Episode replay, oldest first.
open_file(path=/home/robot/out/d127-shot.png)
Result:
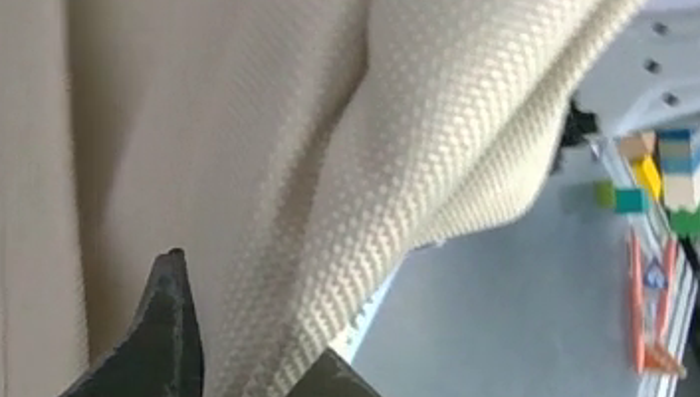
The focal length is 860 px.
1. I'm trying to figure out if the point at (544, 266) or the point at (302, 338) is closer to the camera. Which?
point at (302, 338)
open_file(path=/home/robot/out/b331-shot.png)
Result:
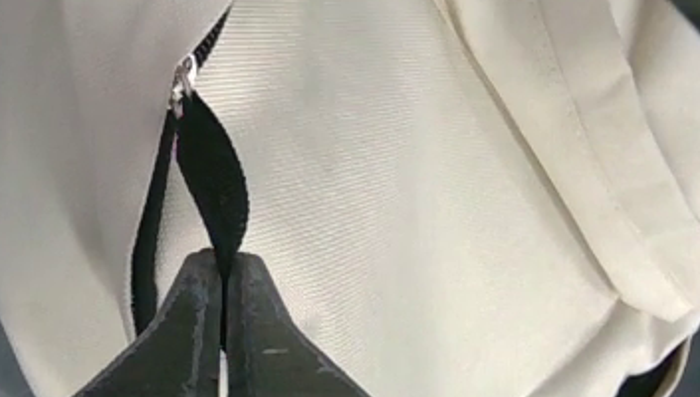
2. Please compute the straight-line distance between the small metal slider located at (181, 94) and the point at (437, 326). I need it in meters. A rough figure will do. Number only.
0.17
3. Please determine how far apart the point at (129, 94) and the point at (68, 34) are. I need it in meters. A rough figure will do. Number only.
0.02
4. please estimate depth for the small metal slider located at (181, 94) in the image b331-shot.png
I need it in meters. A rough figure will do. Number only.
0.15
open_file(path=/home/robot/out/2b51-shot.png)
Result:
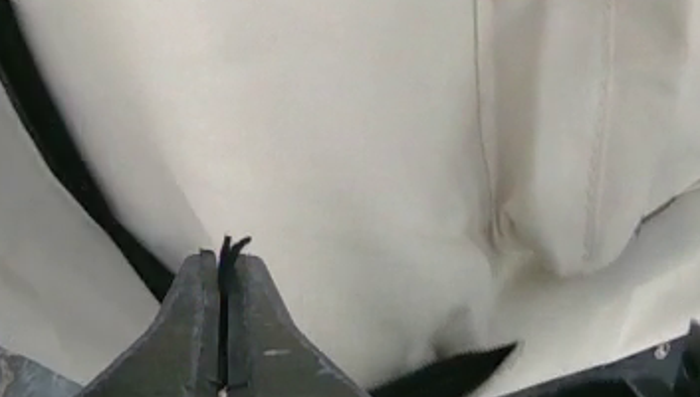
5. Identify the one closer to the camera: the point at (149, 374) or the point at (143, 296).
point at (149, 374)
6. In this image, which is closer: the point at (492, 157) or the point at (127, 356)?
point at (127, 356)
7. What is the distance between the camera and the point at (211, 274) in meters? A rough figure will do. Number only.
0.13
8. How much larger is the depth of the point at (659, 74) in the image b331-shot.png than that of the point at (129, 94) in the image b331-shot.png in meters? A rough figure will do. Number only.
0.14
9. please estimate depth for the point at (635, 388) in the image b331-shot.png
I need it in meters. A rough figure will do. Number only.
0.42
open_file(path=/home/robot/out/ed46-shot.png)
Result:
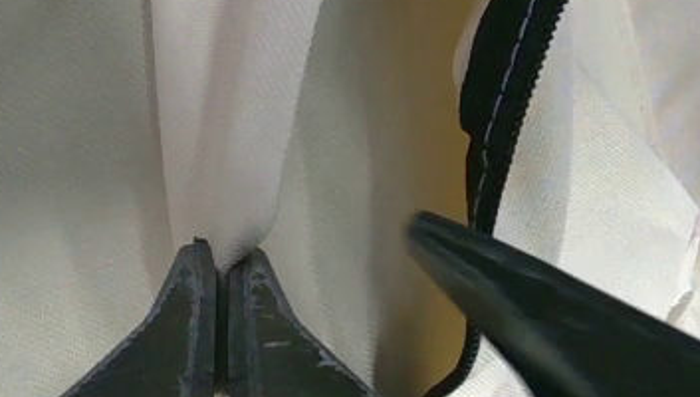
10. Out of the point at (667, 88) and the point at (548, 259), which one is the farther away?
point at (667, 88)
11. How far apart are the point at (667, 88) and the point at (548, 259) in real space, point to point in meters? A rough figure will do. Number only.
0.08
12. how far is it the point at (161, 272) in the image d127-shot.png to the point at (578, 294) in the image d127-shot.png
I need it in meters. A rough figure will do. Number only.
0.70
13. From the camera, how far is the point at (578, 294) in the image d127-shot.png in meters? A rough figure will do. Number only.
0.79
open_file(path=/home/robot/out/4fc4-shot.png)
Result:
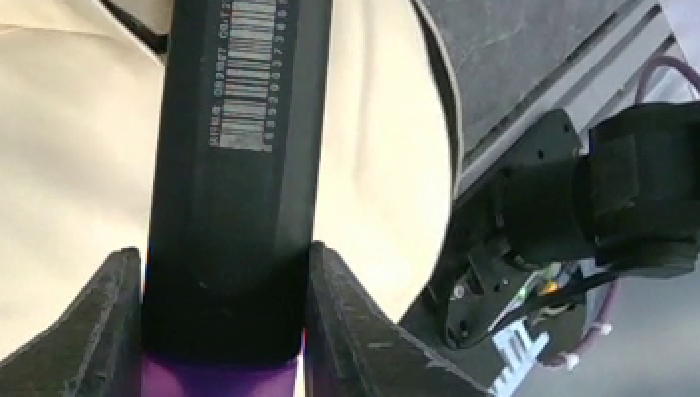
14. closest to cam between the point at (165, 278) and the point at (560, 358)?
point at (165, 278)
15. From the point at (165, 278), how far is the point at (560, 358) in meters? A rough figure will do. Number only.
0.50
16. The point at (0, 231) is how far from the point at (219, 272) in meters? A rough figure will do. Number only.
0.14
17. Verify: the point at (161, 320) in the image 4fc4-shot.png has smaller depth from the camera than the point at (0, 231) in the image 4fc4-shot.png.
Yes
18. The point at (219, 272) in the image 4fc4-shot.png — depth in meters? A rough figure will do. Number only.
0.13
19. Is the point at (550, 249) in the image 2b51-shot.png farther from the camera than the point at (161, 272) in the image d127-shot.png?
Yes
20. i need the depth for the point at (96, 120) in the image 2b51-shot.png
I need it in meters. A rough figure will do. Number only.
0.18
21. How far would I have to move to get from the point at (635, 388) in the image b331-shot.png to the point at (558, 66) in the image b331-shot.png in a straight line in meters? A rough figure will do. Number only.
0.19
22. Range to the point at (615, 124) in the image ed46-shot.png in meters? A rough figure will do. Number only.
0.26
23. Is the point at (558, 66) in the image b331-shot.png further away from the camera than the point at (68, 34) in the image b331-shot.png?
Yes
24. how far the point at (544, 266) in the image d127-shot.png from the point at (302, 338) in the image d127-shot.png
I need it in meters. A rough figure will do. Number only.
0.67
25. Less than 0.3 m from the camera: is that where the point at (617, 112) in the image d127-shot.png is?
No
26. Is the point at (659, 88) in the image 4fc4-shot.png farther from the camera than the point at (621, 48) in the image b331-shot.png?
Yes
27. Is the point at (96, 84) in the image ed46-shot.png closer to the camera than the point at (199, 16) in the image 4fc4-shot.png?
No
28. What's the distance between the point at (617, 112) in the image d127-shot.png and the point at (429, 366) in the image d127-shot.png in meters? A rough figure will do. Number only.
0.24
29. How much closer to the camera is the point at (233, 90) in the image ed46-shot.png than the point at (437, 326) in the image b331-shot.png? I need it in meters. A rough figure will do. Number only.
0.16
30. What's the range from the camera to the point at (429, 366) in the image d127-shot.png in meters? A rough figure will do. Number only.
0.60
